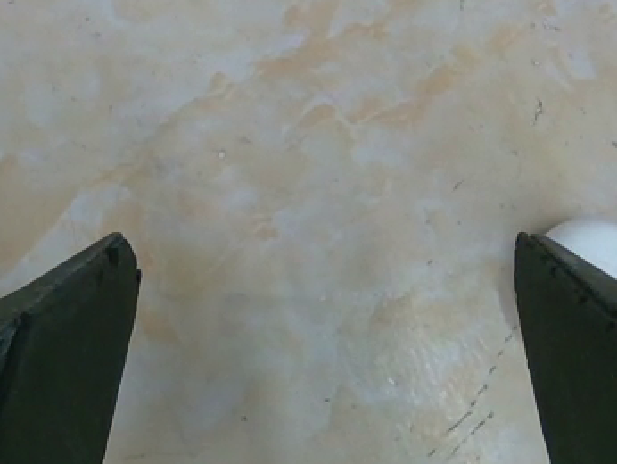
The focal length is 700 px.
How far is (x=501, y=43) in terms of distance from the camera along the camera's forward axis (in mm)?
263

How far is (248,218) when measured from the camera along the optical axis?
0.225 meters

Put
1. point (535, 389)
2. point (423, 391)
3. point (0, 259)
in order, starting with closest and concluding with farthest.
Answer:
1. point (535, 389)
2. point (0, 259)
3. point (423, 391)

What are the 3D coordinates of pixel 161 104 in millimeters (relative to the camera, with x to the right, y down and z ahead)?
(-48, -42, 226)

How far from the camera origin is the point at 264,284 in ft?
0.728

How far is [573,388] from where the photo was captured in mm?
114

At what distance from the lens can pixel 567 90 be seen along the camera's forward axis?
266mm

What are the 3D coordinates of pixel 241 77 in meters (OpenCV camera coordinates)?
(-0.023, -0.053, 0.234)

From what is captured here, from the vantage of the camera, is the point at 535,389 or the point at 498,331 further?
the point at 498,331

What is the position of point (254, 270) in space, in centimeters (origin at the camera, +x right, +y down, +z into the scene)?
(-1.7, 1.2, 22.2)

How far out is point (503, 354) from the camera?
236 millimetres

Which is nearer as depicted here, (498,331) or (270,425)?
(270,425)

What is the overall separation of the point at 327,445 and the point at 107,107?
0.410 ft

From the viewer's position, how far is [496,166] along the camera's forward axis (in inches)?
9.86

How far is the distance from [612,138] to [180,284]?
173 millimetres

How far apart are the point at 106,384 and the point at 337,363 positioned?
0.102m

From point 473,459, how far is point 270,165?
4.49 inches

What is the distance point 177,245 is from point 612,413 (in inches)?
5.76

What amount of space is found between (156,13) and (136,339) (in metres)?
0.108

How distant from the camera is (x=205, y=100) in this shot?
23.0 cm

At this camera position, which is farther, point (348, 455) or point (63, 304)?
point (348, 455)

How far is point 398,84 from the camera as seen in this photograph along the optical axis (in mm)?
248

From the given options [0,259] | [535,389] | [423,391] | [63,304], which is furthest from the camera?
[423,391]
